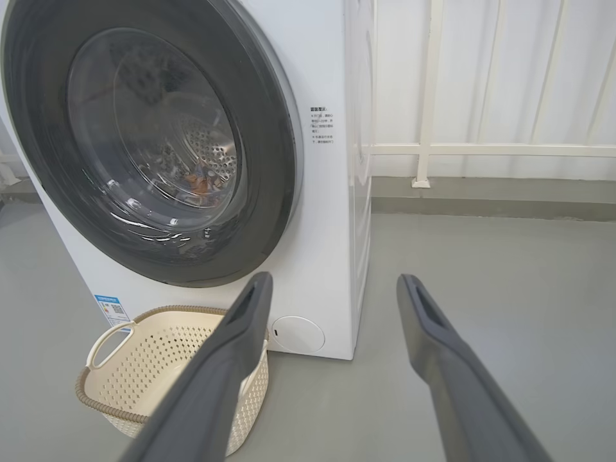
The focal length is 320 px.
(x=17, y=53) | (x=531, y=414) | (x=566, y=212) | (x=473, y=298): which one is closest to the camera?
(x=17, y=53)

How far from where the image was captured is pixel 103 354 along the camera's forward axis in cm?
74.6

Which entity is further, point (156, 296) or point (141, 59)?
point (156, 296)

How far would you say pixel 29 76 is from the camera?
45.8cm

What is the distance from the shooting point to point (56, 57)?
1.464 ft

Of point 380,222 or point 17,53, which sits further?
point 380,222

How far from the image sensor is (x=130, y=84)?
1.630 feet

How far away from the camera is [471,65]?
1055mm

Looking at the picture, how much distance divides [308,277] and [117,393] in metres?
0.397

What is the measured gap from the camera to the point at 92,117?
51.8 cm

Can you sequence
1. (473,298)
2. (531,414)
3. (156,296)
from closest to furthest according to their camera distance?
(531,414), (156,296), (473,298)

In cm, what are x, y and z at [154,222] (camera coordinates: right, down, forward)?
(-26.9, -1.5, 57.0)

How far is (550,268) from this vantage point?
2.782 ft

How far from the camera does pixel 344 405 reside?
0.557 m

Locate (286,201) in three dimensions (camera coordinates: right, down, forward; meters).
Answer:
(-0.028, -0.039, 0.422)

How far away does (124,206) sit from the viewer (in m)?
0.566

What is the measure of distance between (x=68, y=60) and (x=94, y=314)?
0.649m

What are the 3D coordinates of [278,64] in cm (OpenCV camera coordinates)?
(-3.4, -19.8, 37.5)

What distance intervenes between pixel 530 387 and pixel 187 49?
764 mm

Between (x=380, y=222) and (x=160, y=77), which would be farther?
(x=380, y=222)

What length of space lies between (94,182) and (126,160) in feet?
0.224

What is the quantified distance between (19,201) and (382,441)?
2010 mm

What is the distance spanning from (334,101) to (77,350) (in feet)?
2.610
